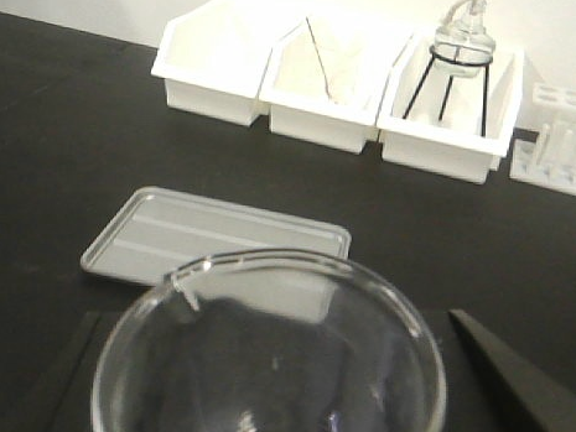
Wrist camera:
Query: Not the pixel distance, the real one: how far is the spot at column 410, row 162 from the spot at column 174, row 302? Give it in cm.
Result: About 70.5 cm.
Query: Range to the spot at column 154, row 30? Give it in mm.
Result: Depth: 1045 mm.
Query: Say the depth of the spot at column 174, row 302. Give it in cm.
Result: It's 10.7 cm away.
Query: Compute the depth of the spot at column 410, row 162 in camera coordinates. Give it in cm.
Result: It's roughly 78.4 cm from the lens.
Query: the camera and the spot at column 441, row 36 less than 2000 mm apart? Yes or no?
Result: yes
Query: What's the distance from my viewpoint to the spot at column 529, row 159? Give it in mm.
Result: About 815 mm.
